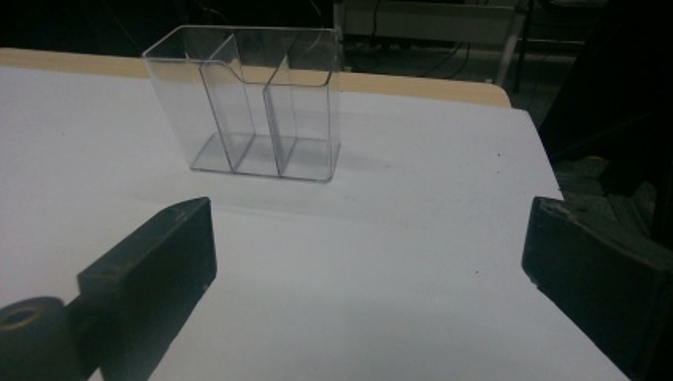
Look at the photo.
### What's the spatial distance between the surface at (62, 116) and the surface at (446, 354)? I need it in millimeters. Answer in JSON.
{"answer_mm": 435}

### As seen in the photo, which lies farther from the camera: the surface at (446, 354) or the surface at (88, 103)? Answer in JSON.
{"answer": "surface at (88, 103)"}

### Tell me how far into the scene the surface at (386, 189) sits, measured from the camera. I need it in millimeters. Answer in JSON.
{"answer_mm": 278}

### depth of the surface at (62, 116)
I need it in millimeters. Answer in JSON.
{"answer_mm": 370}

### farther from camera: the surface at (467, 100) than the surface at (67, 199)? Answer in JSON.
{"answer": true}

